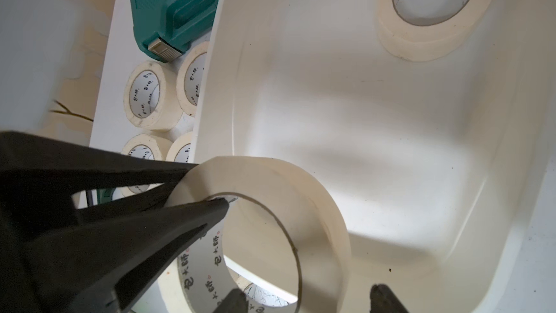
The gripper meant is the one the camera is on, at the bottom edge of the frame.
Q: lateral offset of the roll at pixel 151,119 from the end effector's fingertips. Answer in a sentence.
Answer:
Laterally, the roll at pixel 151,119 lies away from the gripper tips by 26.1 cm to the left.
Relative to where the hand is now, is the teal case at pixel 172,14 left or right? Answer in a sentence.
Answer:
Relative to the end effector, the teal case falls on the left.
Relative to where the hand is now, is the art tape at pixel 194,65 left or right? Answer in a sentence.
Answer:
Relative to the end effector, the art tape at pixel 194,65 falls on the left.
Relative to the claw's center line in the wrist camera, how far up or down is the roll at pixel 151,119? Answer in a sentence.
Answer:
To line the gripper up with the roll at pixel 151,119 in its own frame, it must move 0.9 cm up.
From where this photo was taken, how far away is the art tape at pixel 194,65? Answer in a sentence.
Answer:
The camera's distance to the art tape at pixel 194,65 comes out to 34.6 cm.
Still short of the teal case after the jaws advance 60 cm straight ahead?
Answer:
no
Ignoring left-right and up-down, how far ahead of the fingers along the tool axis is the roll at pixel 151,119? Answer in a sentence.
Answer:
The gripper's remaining advance to be level with the roll at pixel 151,119 is 30.6 cm.
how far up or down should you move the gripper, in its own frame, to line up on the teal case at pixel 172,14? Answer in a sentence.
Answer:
The up/down offset of the teal case at pixel 172,14 from the tool axis, in the gripper's frame, is 15.5 cm up.
